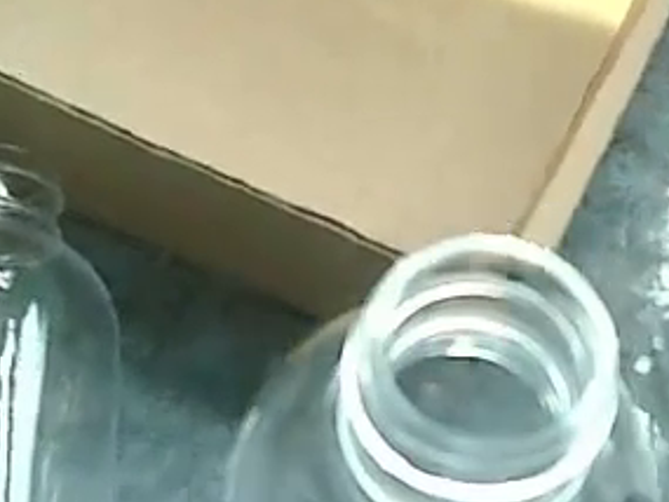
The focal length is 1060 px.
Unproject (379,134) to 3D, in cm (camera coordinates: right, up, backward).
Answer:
(0.9, 2.3, -21.3)

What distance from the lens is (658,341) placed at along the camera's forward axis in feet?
0.643

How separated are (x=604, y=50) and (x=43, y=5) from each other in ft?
0.377

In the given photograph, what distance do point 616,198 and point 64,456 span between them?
4.55 inches

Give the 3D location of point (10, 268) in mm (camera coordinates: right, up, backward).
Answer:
(-57, -3, -197)

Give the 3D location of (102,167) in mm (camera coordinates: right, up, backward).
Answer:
(-38, 14, -184)

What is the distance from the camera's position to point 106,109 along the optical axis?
21.3 centimetres

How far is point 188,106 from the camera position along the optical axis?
0.214 m

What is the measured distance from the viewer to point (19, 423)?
0.600ft

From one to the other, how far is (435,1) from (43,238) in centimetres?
9.5

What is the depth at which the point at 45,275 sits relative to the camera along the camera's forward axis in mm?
196

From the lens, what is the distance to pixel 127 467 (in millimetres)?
180

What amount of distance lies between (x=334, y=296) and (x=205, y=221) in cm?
2.5

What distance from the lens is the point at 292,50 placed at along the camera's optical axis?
0.222 m

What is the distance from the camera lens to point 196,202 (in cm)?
17.8

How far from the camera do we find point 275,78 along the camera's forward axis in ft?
0.717
